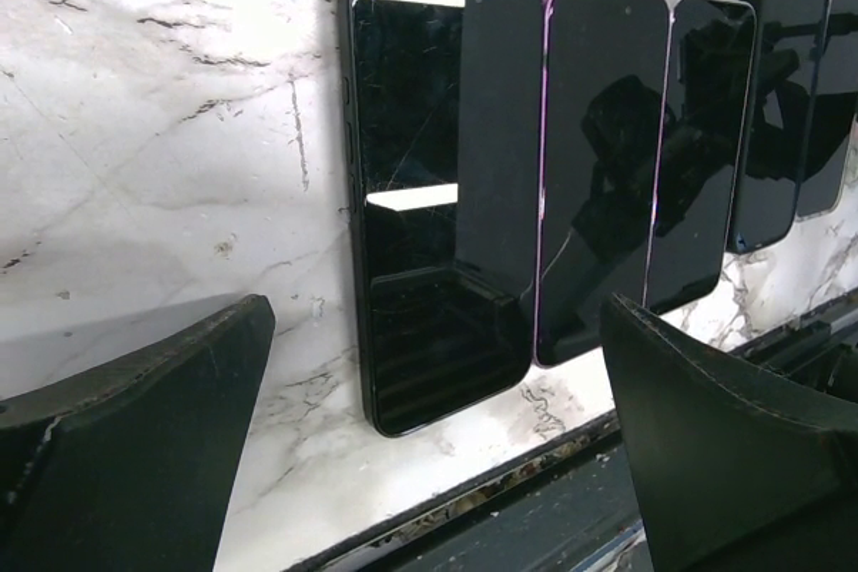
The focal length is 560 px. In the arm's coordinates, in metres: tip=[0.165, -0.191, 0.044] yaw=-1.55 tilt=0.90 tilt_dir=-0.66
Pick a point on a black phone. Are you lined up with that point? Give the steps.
Black phone: at (714, 30)
Spot straight below the gripper: (383, 283)
Offset right in the picture ~ 0.168 m
Offset up in the picture ~ 0.086 m
Picture right, in the arm's axes = (cos(yaw), sin(yaw)) = (cos(-1.55), sin(-1.55)) = (0.021, -1.000)
Picture up, in the arm's axes = (-sin(yaw), cos(yaw)) = (1.000, 0.021)
Move = offset right * picture right + offset up * picture up = 0.168 * (0.021, -1.000) + 0.086 * (1.000, 0.021) = (0.090, -0.166) m
New position = tip + move = (0.165, -0.191) + (0.090, -0.166) = (0.255, -0.357) m
Distance to move = sqrt(0.090**2 + (-0.166)**2) = 0.189 m
Lined up (within 0.02 m)? 0.189 >= 0.02, so no
